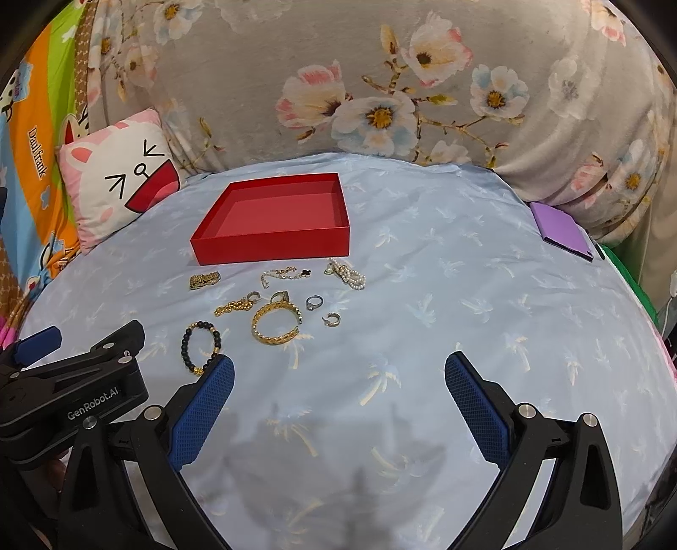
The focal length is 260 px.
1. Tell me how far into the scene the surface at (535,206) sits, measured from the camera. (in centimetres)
55.4 centimetres or so.
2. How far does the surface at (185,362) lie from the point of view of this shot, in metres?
0.246 metres or so.
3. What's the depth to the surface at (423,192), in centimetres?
I'd estimate 52.5 centimetres.
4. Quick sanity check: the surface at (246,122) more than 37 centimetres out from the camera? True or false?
true
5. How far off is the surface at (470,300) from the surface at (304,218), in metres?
Close to 0.323 metres.
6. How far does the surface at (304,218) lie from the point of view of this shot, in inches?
Maybe 18.8 inches.
